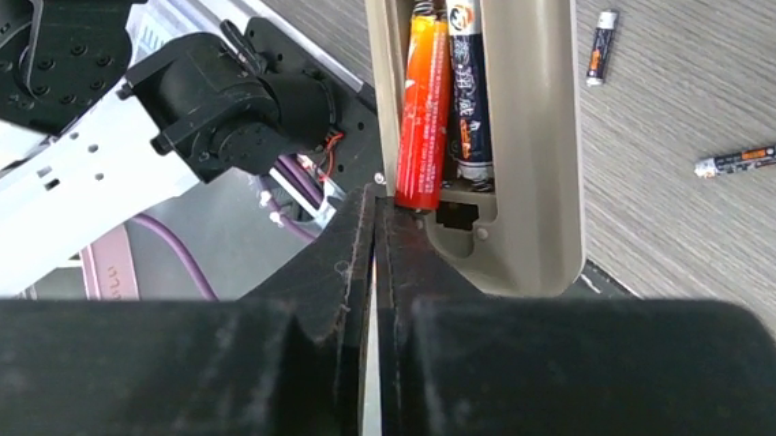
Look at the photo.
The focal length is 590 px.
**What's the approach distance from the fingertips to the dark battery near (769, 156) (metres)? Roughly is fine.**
0.09

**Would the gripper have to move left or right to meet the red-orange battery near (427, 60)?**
right

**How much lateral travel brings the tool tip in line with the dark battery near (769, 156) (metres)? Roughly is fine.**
right 0.19

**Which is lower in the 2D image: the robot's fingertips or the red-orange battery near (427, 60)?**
the robot's fingertips

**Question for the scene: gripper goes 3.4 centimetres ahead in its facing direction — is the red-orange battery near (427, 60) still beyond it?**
no

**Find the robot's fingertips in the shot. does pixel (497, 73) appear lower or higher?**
higher

